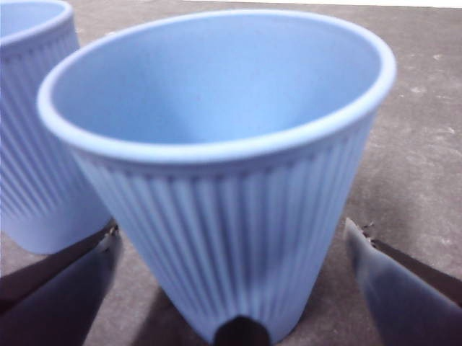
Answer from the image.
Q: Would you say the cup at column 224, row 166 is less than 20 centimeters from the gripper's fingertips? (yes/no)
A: Yes
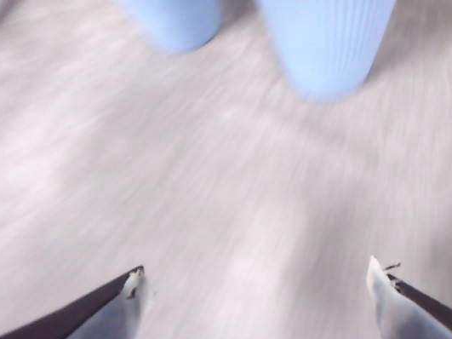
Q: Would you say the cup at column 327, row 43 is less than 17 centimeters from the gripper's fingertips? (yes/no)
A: Yes
